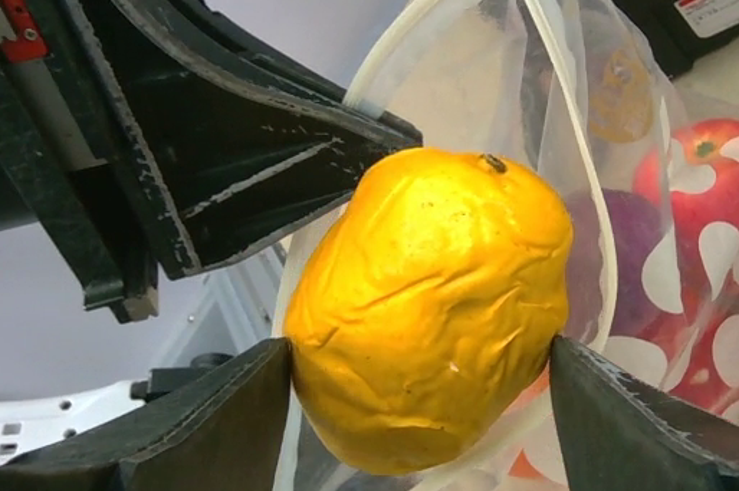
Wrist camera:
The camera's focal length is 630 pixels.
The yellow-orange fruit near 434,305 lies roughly 28 millimeters from the fingertips.
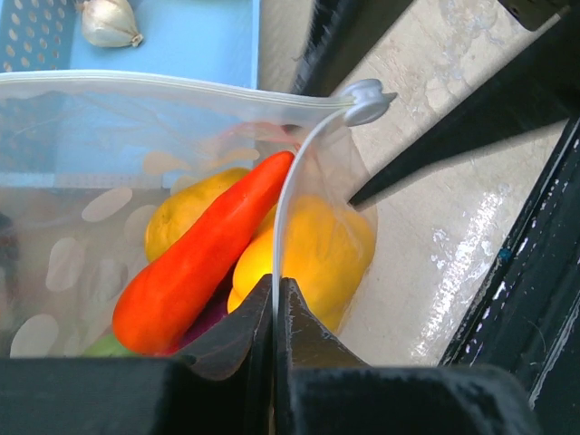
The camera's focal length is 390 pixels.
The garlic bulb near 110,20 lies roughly 336 millimeters from the fingertips.
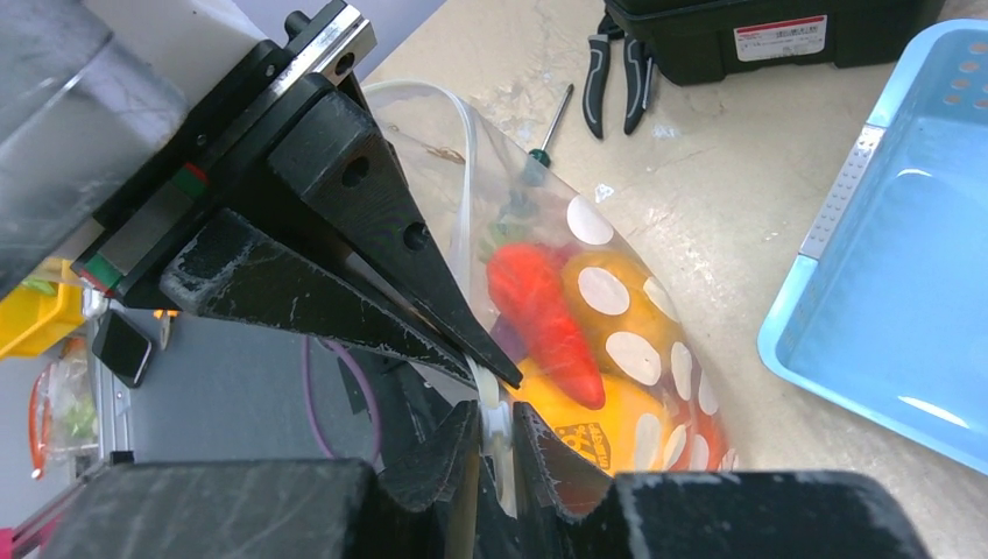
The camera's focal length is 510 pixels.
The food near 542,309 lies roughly 80 millimeters from the fingertips.
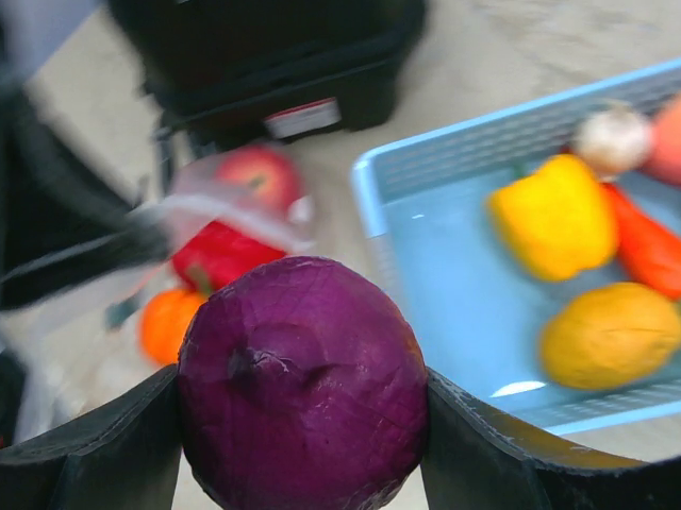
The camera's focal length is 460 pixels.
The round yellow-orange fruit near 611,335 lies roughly 240 millimeters from the fingertips.
